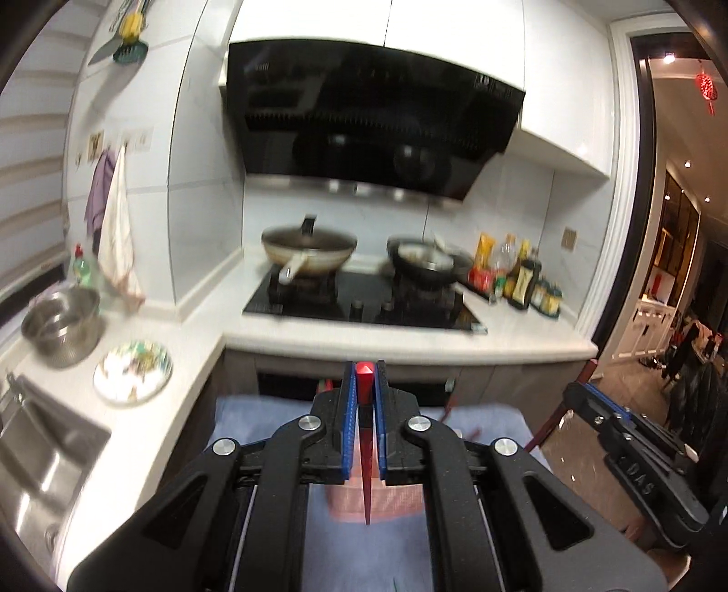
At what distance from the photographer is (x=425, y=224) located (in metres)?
1.179

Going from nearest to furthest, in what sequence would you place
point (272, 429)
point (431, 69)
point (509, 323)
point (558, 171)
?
point (272, 429) → point (431, 69) → point (509, 323) → point (558, 171)

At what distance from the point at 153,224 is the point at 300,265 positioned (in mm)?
405

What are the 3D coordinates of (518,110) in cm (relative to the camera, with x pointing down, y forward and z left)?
(-57.3, 63.1, -47.6)

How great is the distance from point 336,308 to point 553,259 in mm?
1077

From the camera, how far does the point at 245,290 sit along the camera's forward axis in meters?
0.880

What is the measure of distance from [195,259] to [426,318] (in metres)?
0.736

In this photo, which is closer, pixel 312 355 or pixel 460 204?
pixel 312 355

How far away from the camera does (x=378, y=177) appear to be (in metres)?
0.993

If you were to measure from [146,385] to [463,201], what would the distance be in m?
1.208

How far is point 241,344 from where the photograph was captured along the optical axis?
0.664 m

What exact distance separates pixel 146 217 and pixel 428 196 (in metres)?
0.983

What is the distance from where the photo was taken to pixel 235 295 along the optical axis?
83.3cm

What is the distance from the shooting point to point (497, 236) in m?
1.226

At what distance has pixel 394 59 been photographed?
0.557 m

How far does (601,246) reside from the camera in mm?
823

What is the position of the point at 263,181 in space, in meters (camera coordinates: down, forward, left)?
(-0.456, 1.007, 0.406)

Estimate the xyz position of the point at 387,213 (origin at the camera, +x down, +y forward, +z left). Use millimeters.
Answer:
(-346, 1148, -98)

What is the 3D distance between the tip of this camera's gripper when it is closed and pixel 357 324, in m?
0.662

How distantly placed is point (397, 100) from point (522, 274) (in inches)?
32.03

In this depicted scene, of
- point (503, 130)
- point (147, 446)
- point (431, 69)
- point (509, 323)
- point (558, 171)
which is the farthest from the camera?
point (558, 171)

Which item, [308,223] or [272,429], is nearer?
[272,429]

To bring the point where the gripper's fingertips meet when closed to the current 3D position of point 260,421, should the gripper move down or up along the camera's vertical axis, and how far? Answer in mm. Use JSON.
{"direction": "down", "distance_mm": 217}

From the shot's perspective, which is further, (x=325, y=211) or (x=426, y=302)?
(x=325, y=211)

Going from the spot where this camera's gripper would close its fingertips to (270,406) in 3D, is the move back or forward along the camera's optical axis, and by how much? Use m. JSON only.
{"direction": "forward", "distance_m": 0.405}

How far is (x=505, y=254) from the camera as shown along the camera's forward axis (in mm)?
1186

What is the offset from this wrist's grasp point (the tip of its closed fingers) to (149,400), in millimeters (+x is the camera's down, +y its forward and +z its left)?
(166, 261, 412)
